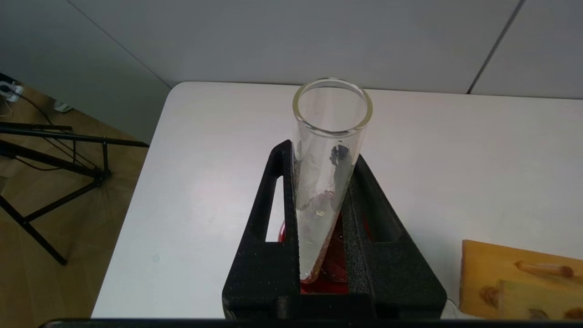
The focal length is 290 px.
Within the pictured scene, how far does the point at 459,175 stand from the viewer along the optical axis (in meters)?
0.302

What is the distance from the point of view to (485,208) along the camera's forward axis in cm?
28.6

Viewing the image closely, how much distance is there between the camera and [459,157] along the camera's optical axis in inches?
12.11

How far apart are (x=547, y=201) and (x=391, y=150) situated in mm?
149

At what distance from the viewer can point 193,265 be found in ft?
1.127

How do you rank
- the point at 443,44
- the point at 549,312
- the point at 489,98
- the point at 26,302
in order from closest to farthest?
the point at 549,312
the point at 443,44
the point at 489,98
the point at 26,302

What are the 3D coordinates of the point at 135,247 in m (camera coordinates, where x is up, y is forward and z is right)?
(-0.109, 0.371, -0.195)

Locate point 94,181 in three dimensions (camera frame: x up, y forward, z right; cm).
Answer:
(-9.0, 135.9, -90.3)

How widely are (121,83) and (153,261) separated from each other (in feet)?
1.042

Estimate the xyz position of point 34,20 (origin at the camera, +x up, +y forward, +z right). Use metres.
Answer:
(0.176, 0.362, -0.316)

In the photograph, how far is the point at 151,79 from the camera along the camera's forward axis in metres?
0.454

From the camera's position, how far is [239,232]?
1.124 ft

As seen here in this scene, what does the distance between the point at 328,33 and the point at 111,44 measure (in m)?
0.285

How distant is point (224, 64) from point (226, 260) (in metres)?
0.239

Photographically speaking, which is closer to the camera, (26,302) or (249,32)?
(249,32)

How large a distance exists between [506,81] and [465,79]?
36mm

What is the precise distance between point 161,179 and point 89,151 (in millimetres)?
1377

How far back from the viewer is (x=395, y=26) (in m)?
0.250

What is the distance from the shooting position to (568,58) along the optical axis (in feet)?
0.805

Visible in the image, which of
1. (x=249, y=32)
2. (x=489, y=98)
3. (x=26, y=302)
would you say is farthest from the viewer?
(x=26, y=302)

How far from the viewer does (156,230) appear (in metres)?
0.371

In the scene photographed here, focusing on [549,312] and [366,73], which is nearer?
[549,312]

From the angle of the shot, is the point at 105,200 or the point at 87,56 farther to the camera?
the point at 105,200
